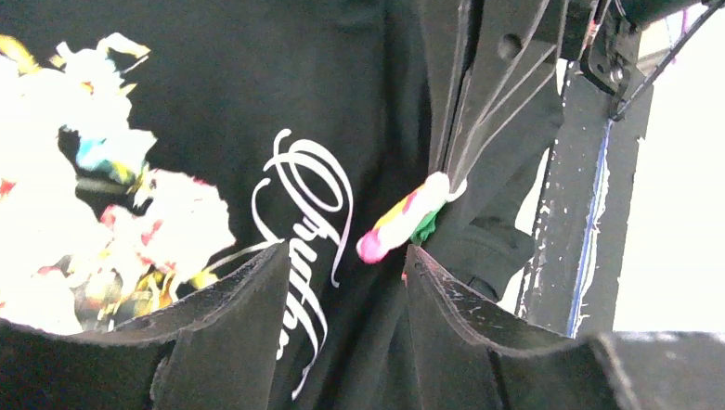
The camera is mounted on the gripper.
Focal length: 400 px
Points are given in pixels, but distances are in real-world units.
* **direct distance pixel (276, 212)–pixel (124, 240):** 7.4 cm
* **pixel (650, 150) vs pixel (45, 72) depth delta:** 23.0 cm
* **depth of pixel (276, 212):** 22.2 cm
